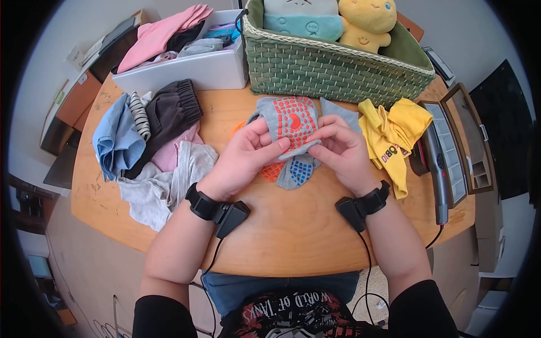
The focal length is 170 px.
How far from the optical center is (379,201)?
0.24 metres

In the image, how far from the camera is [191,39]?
26.5cm

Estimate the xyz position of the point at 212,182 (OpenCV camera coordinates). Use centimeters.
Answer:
(-9.0, 2.6, 23.6)

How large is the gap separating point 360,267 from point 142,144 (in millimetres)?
479

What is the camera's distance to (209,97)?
0.36 meters

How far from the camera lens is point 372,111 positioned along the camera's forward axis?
288mm

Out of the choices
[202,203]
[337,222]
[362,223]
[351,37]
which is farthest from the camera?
[351,37]

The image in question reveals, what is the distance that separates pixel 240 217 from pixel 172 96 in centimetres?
26.8

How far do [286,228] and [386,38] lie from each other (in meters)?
0.56

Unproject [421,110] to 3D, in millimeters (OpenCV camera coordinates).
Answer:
(299, -110, 248)

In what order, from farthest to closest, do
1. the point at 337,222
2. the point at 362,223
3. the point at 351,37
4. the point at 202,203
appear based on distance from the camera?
the point at 351,37
the point at 337,222
the point at 362,223
the point at 202,203

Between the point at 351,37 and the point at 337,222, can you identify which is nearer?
the point at 337,222

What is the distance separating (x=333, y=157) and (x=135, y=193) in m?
0.35

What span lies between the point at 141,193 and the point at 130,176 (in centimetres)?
5.8

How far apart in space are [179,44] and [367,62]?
360 mm

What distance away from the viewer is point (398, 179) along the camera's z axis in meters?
0.28

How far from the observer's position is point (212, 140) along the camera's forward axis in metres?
0.33

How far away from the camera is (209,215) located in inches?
9.56

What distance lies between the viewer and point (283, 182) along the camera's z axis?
11.88 inches

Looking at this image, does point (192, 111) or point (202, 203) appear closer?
point (202, 203)

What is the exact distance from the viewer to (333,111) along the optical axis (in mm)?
306

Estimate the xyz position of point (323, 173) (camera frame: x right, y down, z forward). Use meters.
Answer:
(0.089, 0.016, 0.315)
